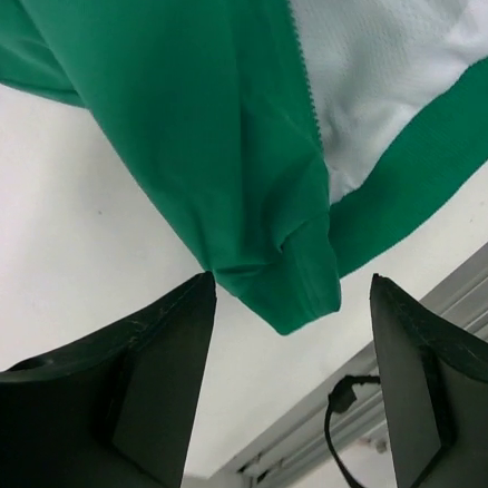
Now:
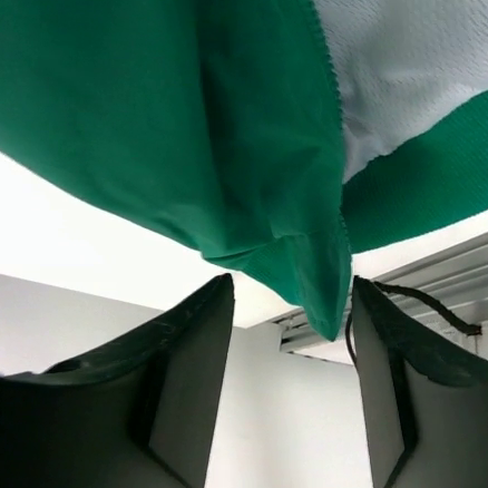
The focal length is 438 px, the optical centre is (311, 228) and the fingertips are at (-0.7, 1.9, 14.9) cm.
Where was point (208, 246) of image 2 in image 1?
[222, 250]
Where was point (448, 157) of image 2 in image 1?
[403, 170]
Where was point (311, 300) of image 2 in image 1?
[315, 279]
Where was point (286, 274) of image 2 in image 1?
[283, 299]
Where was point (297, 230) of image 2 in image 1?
[301, 219]
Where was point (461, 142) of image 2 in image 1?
[410, 154]
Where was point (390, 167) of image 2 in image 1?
[361, 196]
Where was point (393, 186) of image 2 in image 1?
[366, 209]
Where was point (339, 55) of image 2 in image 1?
[320, 101]
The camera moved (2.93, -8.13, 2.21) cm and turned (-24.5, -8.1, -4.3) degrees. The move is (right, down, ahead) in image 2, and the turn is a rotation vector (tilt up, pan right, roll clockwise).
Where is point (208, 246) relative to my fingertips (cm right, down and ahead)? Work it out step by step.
In image 1: (222, 250)
Lens distortion: small
Corrected for the turn = (222, 250) rotated by (24.5, 8.1, 4.3) degrees = (288, 51)
Parallax in y = 51 - 246 = -195 px
Pixels from centre = 51 - 228 = -177 px
Depth = (focal length * move down - pixels from centre * move ahead) / parallax = (438 * (-8.13) - (-177) * 2.21) / (-195) = (-3560.94 - (-391.17)) / (-195) = -3169.77 / (-195) = 16.3 cm
Right of the camera = (x - centre x) * depth / focal length = (208 - 311) * 16.3 / 438 = -3.8 cm
Down from the camera = (y - centre y) * depth / focal length = (246 - 228) * 16.3 / 438 = 0.7 cm
Offset = (right, down, depth) - fingertips = (-3.8, 0.7, 16.3) - (-0.7, 1.9, 14.9) = (-3.1, -1.2, 1.4) cm
Between the fingers? no
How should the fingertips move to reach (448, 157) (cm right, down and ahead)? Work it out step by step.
In image 1: (403, 170)
Lens distortion: small
Corrected for the turn = (403, 170) rotated by (24.5, 8.1, 4.3) degrees = (506, -43)
Parallax in y = -43 - 157 = -200 px
Pixels from centre = -43 - 228 = -271 px
Depth = (focal length * move down - pixels from centre * move ahead) / parallax = (438 * (-8.13) - (-271) * 2.21) / (-200) = (-3560.94 - (-598.91)) / (-200) = -2962.03 / (-200) = 14.8 cm
Right of the camera = (x - centre x) * depth / focal length = (448 - 311) * 14.8 / 438 = 4.6 cm
Down from the camera = (y - centre y) * depth / focal length = (157 - 228) * 14.8 / 438 = -2.4 cm
Offset = (right, down, depth) - fingertips = (4.6, -2.4, 14.8) - (-0.7, 1.9, 14.9) = (5.3, -4.3, -0.1) cm
Between the fingers? no
